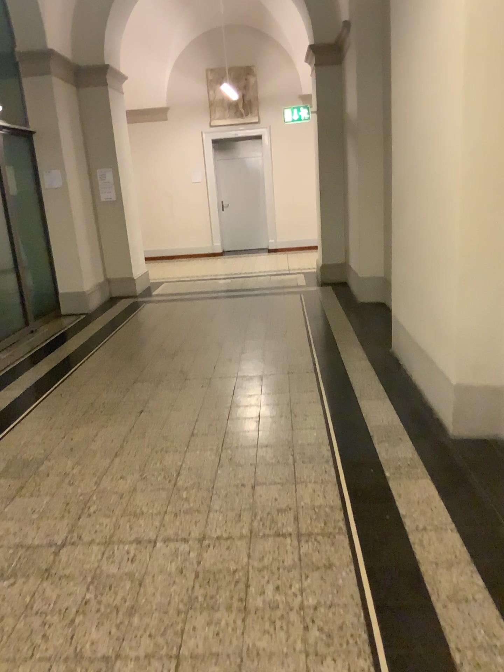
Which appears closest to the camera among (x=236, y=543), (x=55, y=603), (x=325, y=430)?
(x=55, y=603)

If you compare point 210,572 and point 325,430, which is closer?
point 210,572

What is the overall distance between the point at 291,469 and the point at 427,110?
6.95 feet

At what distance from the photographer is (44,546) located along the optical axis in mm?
2379

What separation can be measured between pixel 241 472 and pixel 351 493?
0.58 m

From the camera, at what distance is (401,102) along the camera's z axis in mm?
3807

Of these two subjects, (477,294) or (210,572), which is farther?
(477,294)

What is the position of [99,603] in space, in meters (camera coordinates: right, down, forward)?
(-0.55, 0.99, 2.01)

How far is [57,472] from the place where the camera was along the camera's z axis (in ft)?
9.84

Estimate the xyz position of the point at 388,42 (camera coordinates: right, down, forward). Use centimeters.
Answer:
(104, -216, 420)

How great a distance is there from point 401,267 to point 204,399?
1.74 m

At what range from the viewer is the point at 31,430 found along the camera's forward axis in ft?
11.7

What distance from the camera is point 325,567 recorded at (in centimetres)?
212

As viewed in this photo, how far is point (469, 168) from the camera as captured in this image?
2656 mm

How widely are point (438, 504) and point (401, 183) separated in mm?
2360

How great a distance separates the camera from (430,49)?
3000 mm

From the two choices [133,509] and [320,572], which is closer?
[320,572]

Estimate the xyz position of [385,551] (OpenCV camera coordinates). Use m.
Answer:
(0.53, 0.87, 2.18)

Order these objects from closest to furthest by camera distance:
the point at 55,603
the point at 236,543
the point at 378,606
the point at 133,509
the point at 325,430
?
the point at 378,606 → the point at 55,603 → the point at 236,543 → the point at 133,509 → the point at 325,430

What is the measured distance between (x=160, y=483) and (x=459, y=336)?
5.65 ft

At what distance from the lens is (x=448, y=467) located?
2.75 metres

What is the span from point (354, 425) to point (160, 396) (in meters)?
1.44

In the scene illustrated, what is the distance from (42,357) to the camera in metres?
4.99
